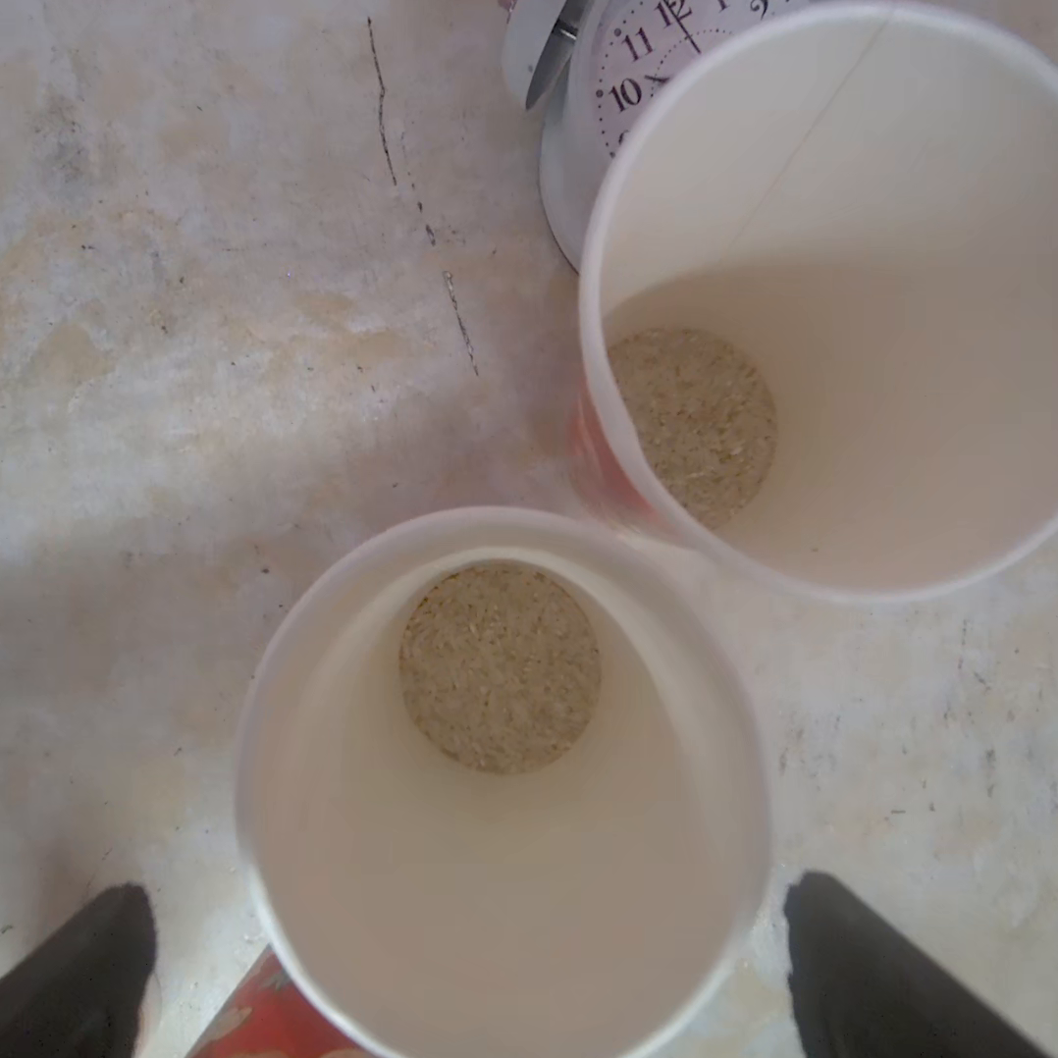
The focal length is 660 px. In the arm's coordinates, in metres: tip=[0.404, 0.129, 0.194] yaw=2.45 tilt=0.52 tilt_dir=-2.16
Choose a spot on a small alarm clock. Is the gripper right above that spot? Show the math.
Small alarm clock: at (575, 75)
Spot straight below the gripper: (490, 719)
Gap right in the image ≈ 0.028 m
Gap up in the image ≈ 0.214 m
Image right, in the arm's axes = (cos(yaw), sin(yaw)) = (cos(2.45), sin(2.45)) = (-0.770, 0.638)
Image up, in the arm's axes = (-sin(yaw), cos(yaw)) = (-0.638, -0.770)
Move = gap right * image right + gap up * image up = 0.028 * (-0.770, 0.638) + 0.214 * (-0.638, -0.770) = (-0.158, -0.147) m
New position = tip + move = (0.404, 0.129) + (-0.158, -0.147) = (0.246, -0.018) m
Length of the move = sqrt((-0.158)^2 + (-0.147)^2) = 0.216 m
Lined up (within 0.02 m)? 0.216 >= 0.02, so no
